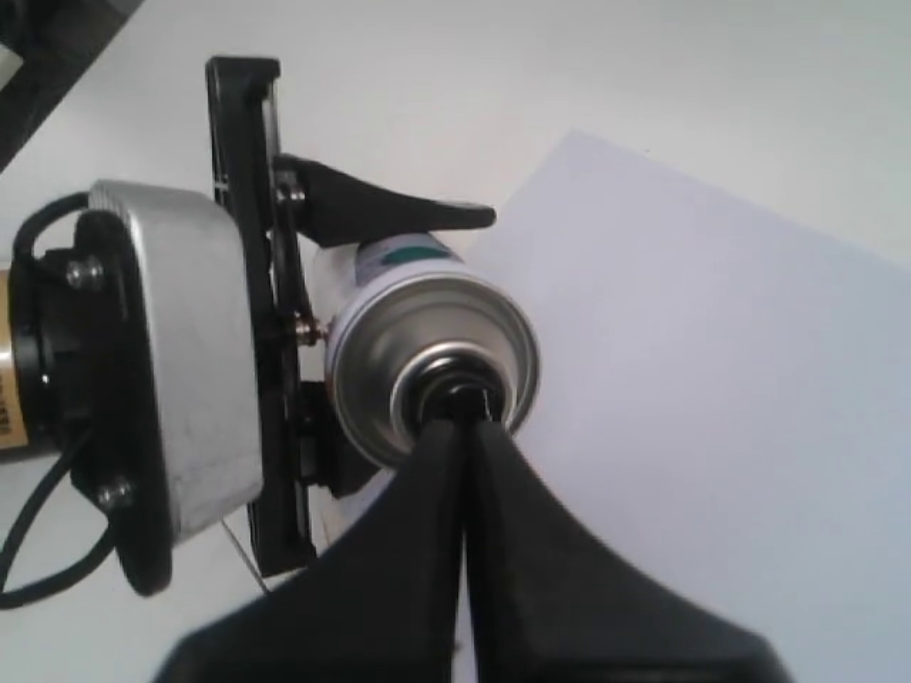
In the left-right direction, the paper at pixel column 719, row 423 is displaced from the claw by 9.3 centimetres to the right.
Along the gripper's pointing direction, the paper at pixel column 719, row 423 lies ahead of the fingertips by 11.7 centimetres.
